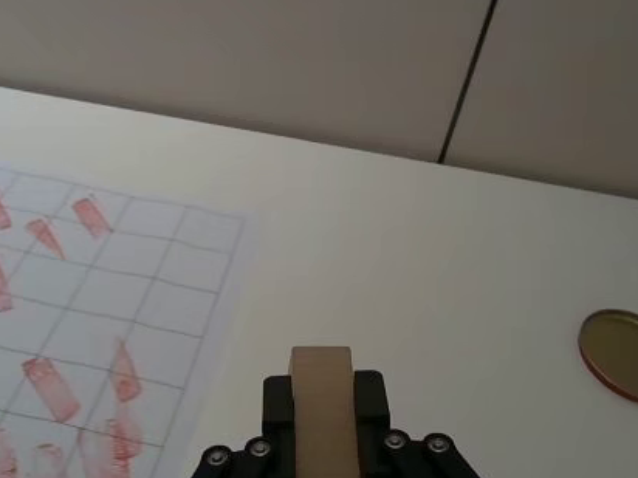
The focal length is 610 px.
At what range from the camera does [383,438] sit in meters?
0.15

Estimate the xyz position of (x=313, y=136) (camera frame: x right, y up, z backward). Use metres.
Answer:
(-0.004, 0.080, -0.478)

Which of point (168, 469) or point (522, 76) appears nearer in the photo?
point (168, 469)

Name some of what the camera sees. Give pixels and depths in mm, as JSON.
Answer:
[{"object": "stamp", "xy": [322, 424], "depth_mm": 160}]

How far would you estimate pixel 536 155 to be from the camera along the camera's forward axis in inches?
18.47

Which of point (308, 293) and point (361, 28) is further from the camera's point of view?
point (361, 28)

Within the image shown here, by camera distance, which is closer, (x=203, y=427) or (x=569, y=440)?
(x=203, y=427)

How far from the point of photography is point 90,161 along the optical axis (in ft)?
1.35

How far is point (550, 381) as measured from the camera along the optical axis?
1.155 ft

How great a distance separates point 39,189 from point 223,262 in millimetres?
131

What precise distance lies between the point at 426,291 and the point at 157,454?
18.5 cm

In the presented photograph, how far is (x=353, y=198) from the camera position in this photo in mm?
427

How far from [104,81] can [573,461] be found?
1.339ft

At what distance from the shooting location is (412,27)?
410 millimetres

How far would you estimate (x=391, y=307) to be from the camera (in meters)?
0.37

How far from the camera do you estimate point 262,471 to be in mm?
146

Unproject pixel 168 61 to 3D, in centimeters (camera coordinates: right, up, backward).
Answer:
(-11.2, 13.2, -44.8)

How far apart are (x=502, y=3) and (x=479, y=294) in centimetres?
18.7
